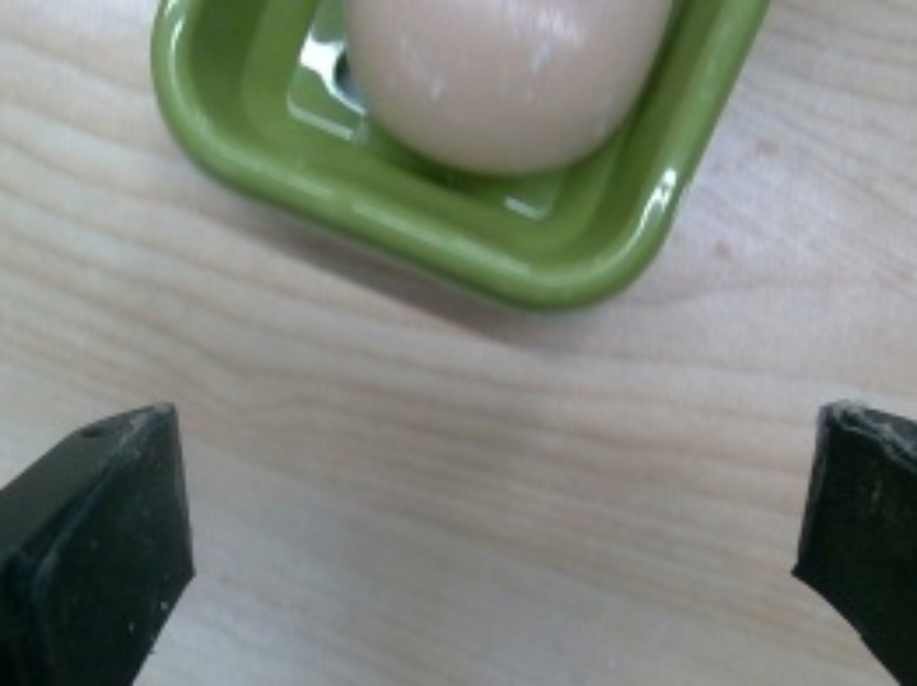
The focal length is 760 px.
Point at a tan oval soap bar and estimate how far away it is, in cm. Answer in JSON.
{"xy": [498, 78], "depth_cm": 12.6}
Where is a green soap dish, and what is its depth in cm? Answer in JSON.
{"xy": [267, 47], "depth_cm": 14.4}
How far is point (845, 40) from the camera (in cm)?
15.7
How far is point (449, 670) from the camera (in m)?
0.181
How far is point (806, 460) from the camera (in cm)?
17.2
